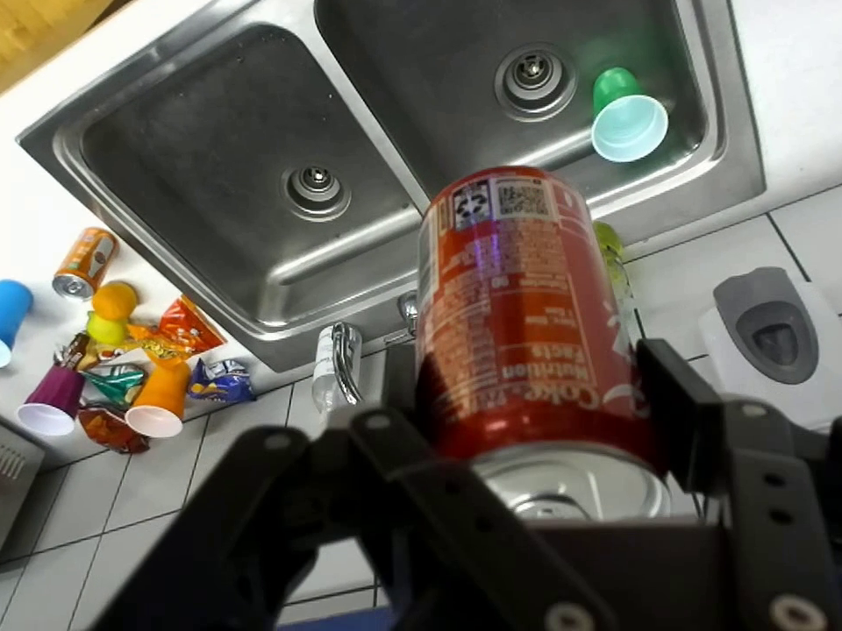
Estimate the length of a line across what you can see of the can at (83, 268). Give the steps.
Physical size ~ 11.3 cm
Edges: (67, 296), (107, 231)
Size in the image = sqrt((107 - 67)**2 + (296 - 231)**2) = 76 px
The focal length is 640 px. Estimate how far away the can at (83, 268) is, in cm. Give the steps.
Distance = focal length * physical size / size in the image = 640 * 11.3 / 76 = 95.2 cm
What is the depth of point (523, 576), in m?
0.08
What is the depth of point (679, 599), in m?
0.08
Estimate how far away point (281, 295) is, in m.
1.11
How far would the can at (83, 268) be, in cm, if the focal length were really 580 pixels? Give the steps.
Distance = focal length * physical size / size in the image = 580 * 11.3 / 76 = 86.2 cm
